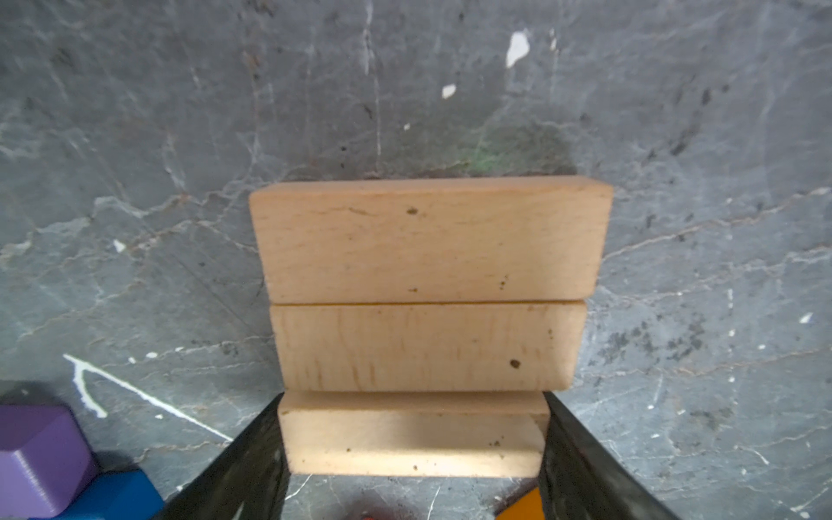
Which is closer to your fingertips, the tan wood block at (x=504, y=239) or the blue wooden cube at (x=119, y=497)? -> The tan wood block.
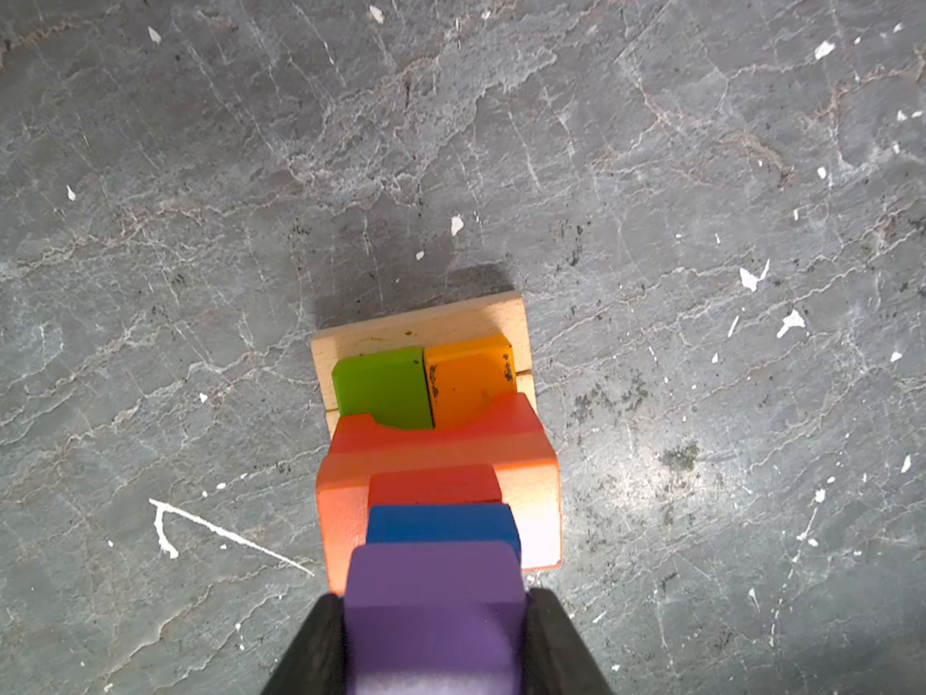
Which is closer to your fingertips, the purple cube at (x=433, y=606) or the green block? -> The purple cube.
